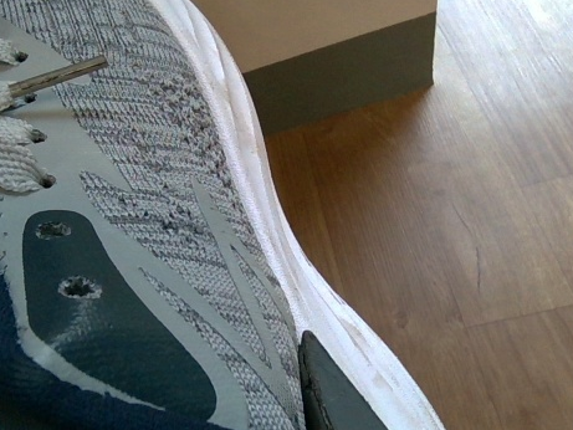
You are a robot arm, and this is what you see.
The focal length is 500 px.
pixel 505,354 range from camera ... 528 millimeters
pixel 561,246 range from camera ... 572 millimeters
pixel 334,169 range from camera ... 677 millimeters
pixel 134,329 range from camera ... 62 millimeters
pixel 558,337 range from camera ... 529 millimeters
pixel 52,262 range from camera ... 66 millimeters
